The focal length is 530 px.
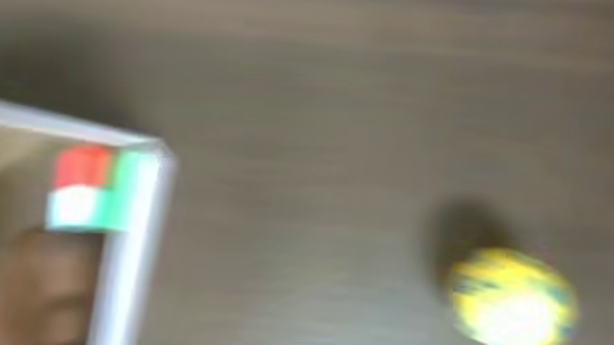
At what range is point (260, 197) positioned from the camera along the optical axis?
384 millimetres

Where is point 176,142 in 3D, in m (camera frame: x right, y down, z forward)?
(-0.094, -0.022, 0.378)

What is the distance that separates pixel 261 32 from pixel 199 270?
7.02 inches

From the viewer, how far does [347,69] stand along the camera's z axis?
15.82 inches

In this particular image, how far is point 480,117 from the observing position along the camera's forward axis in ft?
1.36

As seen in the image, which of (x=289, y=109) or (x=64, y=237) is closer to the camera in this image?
(x=64, y=237)

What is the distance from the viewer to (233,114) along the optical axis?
38.6cm

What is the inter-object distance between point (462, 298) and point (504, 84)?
16.1 centimetres

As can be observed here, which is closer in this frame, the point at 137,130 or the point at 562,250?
the point at 137,130

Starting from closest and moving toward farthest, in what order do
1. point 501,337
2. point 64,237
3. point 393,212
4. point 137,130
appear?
point 64,237
point 501,337
point 137,130
point 393,212

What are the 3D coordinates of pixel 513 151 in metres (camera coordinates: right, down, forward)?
(0.150, -0.014, 0.417)

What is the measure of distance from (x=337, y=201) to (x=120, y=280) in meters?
0.16

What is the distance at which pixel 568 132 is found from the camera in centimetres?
42.5

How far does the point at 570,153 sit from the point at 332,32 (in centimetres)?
19.9

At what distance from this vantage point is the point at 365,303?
39.1cm

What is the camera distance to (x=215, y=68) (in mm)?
387

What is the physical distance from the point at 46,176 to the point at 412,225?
0.876 feet

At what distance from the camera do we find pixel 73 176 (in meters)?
0.31

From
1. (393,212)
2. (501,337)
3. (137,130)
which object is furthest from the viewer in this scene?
(393,212)

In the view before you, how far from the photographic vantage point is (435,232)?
403 mm

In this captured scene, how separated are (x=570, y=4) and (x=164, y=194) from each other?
33.3 centimetres

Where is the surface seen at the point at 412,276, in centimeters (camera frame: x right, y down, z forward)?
(7.6, 7.7, 39.8)
